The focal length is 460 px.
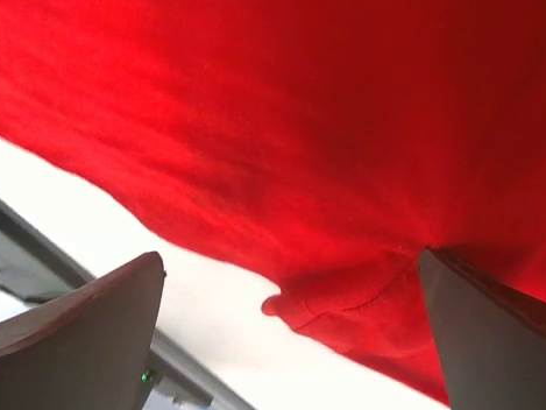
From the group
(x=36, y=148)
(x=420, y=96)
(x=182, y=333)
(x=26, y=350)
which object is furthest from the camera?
(x=182, y=333)

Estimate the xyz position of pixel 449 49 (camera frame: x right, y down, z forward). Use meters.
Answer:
(0.036, -0.031, 0.090)

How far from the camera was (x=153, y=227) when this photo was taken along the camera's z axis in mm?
195

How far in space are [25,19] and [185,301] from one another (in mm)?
166

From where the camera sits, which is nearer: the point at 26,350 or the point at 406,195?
the point at 26,350

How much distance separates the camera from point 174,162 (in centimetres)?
15.4

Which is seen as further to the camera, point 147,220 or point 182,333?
point 182,333

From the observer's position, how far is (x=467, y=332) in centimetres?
11.2

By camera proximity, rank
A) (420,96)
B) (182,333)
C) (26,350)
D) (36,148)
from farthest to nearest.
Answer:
(182,333) → (36,148) → (420,96) → (26,350)

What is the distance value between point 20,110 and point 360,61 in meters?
0.124

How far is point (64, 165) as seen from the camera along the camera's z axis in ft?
0.599

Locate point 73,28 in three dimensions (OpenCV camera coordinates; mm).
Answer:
(-54, -48, 129)

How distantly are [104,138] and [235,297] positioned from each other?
0.346 ft

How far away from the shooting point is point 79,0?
12.1cm

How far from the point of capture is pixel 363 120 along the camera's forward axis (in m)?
0.114

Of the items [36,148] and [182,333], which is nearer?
[36,148]

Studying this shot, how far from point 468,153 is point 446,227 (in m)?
0.028

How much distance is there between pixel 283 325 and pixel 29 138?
0.462 ft

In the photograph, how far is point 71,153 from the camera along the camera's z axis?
17.4 centimetres

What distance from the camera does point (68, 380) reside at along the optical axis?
0.089m

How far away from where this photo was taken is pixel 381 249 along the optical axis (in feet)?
0.487

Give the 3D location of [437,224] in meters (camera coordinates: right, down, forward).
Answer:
(0.048, 0.006, 0.128)

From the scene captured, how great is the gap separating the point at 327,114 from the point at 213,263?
0.361ft
